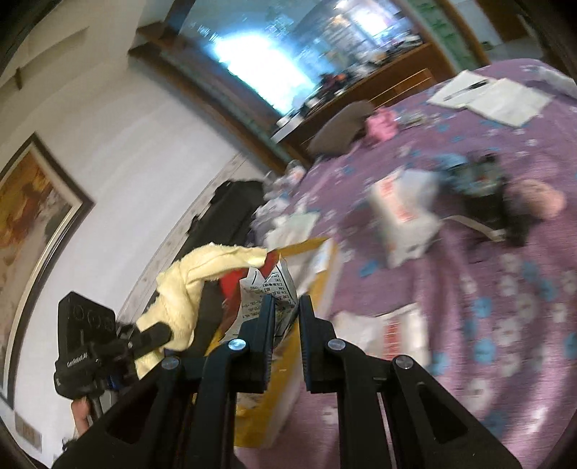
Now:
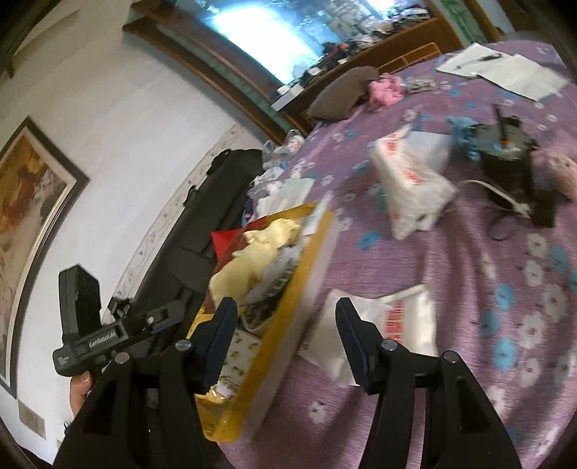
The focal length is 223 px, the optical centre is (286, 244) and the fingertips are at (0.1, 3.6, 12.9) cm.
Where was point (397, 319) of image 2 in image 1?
[394, 331]
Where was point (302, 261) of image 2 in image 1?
[312, 289]
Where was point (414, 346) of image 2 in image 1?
[408, 350]
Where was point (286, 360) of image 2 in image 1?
[301, 373]
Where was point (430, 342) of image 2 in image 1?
[422, 347]
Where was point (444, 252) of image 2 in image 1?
[432, 275]
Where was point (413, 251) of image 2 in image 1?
[406, 276]
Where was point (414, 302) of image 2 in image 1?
[408, 317]
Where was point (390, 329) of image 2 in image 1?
[389, 340]
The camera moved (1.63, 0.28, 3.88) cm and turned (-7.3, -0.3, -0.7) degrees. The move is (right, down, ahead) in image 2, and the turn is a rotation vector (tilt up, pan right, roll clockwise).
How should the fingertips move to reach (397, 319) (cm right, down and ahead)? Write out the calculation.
Same point in image 1: (394, 331)
Lens distortion: too large to triangulate
Estimated depth ≈ 14.3 cm
Right of the camera ≈ 8.3 cm
Down from the camera ≈ 5.5 cm
Offset = (right, down, depth) - fingertips = (8.3, 5.5, 14.3) - (0.1, 3.6, 12.9) = (8.2, 1.9, 1.4) cm
Is that point where the fingertips would close? no
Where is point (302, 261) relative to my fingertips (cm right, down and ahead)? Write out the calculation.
Same point in image 1: (312, 289)
Lens distortion: too large to triangulate
Estimated depth ≈ 21.4 cm
Right of the camera = (x - centre x) × depth / focal length = (302 - 286) × 21.4 / 223 = 1.5 cm
Down from the camera = (y - centre y) × depth / focal length = (261 - 244) × 21.4 / 223 = 1.6 cm
Offset = (right, down, depth) - fingertips = (1.5, 1.6, 21.4) - (0.1, 3.6, 12.9) = (1.4, -2.0, 8.5) cm
Is that point where the fingertips would close? no
